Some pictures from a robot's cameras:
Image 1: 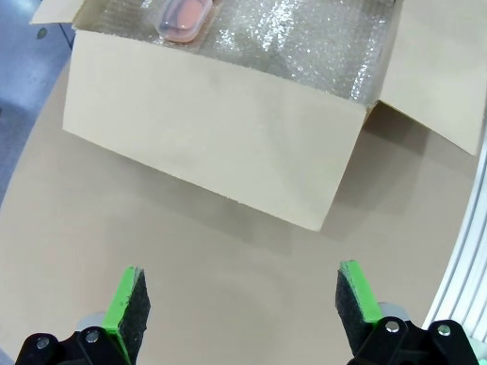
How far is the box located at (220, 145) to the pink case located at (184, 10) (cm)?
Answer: About 21.7 cm
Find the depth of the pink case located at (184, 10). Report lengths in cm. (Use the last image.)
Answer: About 41.4 cm
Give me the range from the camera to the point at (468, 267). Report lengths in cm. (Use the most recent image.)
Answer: About 35.9 cm
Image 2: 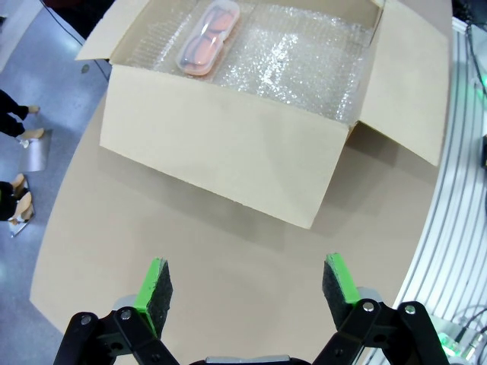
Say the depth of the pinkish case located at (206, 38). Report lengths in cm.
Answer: About 42.0 cm
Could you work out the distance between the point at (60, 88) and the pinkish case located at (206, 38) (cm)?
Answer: About 195.7 cm
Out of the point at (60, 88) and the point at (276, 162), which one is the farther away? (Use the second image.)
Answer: The point at (60, 88)
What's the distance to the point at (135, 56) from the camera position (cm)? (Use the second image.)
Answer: About 39.1 cm
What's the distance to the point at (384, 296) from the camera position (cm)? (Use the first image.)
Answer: About 34.8 cm
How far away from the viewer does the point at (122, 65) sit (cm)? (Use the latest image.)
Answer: About 35.3 cm
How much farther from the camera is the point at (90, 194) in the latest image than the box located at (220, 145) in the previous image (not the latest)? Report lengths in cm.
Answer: 9.9 cm
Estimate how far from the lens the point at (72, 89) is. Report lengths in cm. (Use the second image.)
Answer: About 169.3 cm
